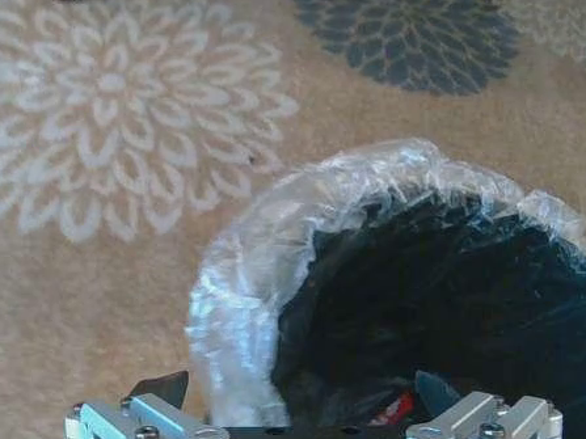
Tell me the distance from the viewpoint to the surface at (134, 354). Use centimetres.

46

How far is the surface at (547, 41) from me, looking through this camera in centimetres?

88

Can you measure the surface at (134, 354) to the surface at (547, 41) in centimetres?

82

When you look at this photo, can you tell me which of the two, the surface at (22, 50) or the surface at (542, 11), is positioned farther away from the camera that took it?

surface at (542, 11)

Which lies at a shorter distance from the camera: the surface at (564, 163) or the surface at (89, 134)?

surface at (89, 134)

What depth does the camera see the surface at (76, 95) at in centimetres?

61

